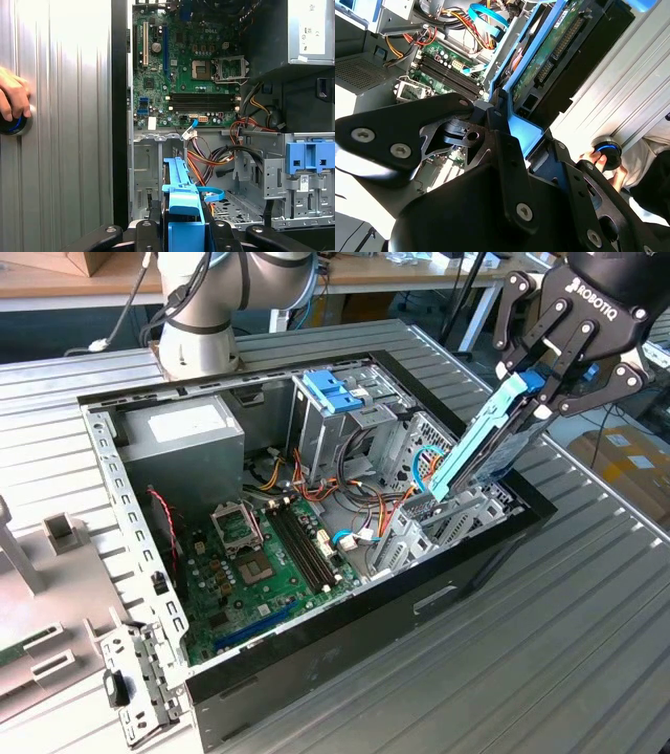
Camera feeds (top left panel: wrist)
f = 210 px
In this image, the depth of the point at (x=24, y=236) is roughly 41.8 centimeters.
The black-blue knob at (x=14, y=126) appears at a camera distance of 38.4 centimeters.
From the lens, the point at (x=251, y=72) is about 41.1 centimeters away.
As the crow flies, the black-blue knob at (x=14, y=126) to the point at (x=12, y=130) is 1.1 centimeters.
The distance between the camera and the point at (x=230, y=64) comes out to 44.2 centimeters.
